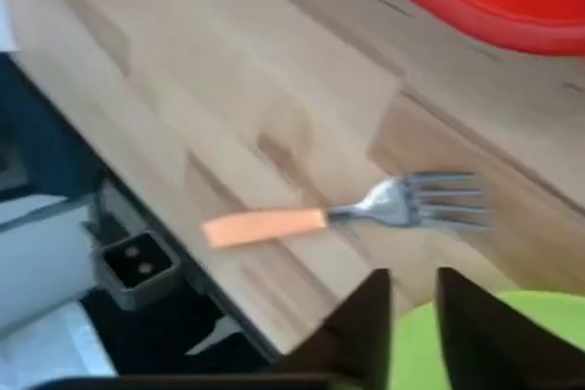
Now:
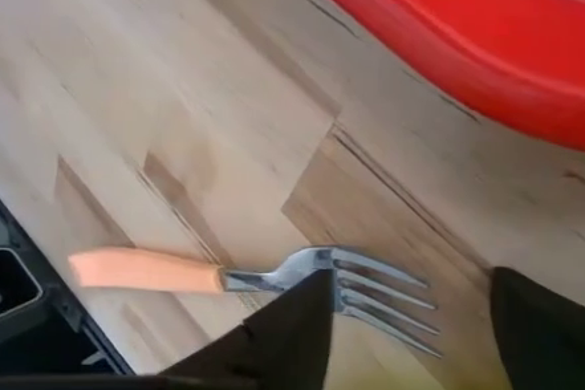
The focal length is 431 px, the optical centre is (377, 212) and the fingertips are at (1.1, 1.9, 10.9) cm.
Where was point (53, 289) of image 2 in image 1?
[182, 262]
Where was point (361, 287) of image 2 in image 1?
[429, 200]
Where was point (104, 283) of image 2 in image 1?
[229, 241]
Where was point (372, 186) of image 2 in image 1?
[430, 123]
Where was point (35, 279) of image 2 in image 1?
[169, 253]
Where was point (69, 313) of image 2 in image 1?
[195, 282]
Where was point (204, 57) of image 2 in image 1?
[303, 53]
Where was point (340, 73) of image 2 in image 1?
[401, 46]
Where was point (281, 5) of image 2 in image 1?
[357, 7]
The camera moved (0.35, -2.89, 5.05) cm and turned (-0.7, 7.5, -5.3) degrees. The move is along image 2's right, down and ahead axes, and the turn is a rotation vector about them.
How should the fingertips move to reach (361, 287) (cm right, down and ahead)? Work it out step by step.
In image 1: (429, 200)
Lens distortion: small
Corrected for the turn = (429, 200) rotated by (0.7, -7.5, 5.3) degrees = (374, 197)
Parallax in y = 197 - 287 = -90 px
Pixels from centre = 197 - 212 = -15 px
Depth = (focal length * move down - pixels from centre * move ahead) / parallax = (431 * (-2.89) - (-15) * 5.05) / (-90) = (-1245.59 - (-75.75)) / (-90) = -1169.84 / (-90) = 13.0 cm
Right of the camera = (x - centre x) * depth / focal length = (361 - 377) * 13.0 / 431 = -0.5 cm
Down from the camera = (y - centre y) * depth / focal length = (287 - 212) * 13.0 / 431 = 2.3 cm
From the fingertips = (right, down, depth) - fingertips = (-0.5, 2.3, 13.0) - (1.1, 1.9, 10.9) = (-1.6, 0.4, 2.1) cm
Would closing now pinch that exact spot? no
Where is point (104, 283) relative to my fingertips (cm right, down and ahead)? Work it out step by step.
In image 1: (229, 241)
Lens distortion: small
Corrected for the turn = (229, 241) rotated by (0.7, -7.5, 5.3) degrees = (161, 220)
Parallax in y = 220 - 283 = -63 px
Pixels from centre = 220 - 212 = 8 px
Depth = (focal length * move down - pixels from centre * move ahead) / parallax = (431 * (-2.89) - 8 * 5.05) / (-63) = (-1245.59 - 40.4) / (-63) = -1285.99 / (-63) = 20.4 cm
Right of the camera = (x - centre x) * depth / focal length = (104 - 377) * 20.4 / 431 = -12.9 cm
Down from the camera = (y - centre y) * depth / focal length = (283 - 212) * 20.4 / 431 = 3.4 cm
From the fingertips = (right, down, depth) - fingertips = (-12.9, 3.4, 20.4) - (1.1, 1.9, 10.9) = (-14.0, 1.5, 9.5) cm
Would closing now pinch that exact spot? no
